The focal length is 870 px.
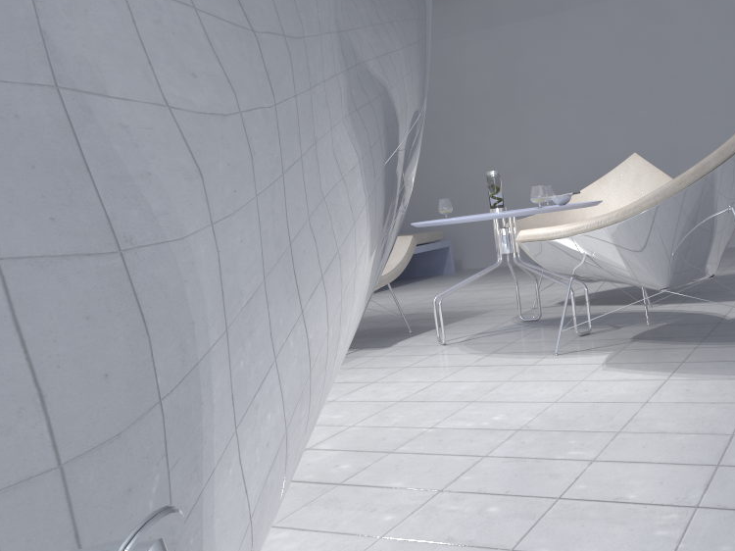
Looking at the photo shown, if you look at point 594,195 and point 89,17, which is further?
point 594,195

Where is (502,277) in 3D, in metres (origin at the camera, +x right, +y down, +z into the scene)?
(1.03, 0.02, 6.71)

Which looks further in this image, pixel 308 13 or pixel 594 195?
pixel 594 195

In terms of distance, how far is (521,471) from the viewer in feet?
6.24

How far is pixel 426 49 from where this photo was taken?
371mm

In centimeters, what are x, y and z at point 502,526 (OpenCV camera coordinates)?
(24, 45, 159)

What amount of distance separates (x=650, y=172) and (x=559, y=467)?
10.3 ft

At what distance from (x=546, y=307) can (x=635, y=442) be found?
2.63m

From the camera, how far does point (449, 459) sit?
6.73 feet

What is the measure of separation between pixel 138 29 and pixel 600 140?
7.53m

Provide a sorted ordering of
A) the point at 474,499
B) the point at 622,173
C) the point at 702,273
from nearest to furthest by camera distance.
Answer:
the point at 474,499 → the point at 702,273 → the point at 622,173

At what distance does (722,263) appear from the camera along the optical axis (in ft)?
19.0

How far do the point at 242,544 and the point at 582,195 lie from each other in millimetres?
4631

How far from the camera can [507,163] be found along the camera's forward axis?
25.6ft

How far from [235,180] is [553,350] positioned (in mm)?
3148

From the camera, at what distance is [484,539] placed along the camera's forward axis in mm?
1542

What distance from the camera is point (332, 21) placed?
0.28 m

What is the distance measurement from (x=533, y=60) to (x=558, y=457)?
6.14 metres

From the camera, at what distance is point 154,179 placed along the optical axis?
9.4 inches

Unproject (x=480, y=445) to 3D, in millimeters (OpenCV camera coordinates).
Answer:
(274, 411, 2137)

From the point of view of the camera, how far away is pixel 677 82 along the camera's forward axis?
276 inches

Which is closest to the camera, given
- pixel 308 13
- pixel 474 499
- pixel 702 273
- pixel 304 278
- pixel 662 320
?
pixel 308 13

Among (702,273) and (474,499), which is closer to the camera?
(474,499)
